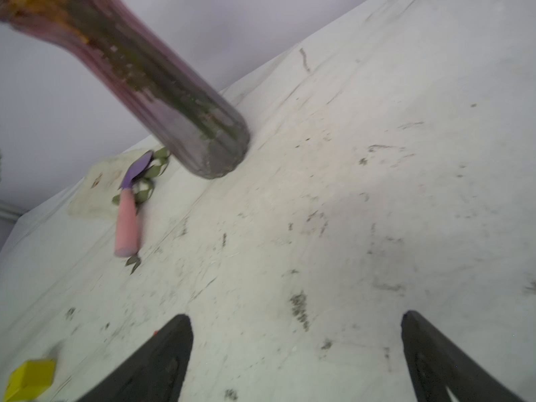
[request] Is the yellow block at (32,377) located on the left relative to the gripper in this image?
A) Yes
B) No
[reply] A) Yes
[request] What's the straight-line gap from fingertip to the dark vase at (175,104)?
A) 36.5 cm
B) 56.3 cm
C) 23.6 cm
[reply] C) 23.6 cm
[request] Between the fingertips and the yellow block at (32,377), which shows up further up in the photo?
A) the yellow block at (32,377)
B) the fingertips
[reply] B) the fingertips
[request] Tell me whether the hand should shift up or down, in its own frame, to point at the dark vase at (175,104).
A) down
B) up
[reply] B) up
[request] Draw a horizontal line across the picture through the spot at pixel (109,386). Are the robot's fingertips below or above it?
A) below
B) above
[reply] B) above
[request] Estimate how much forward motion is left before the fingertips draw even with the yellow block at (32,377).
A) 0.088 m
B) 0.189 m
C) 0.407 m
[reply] A) 0.088 m
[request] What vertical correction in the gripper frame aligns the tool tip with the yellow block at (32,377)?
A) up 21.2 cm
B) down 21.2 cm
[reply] B) down 21.2 cm
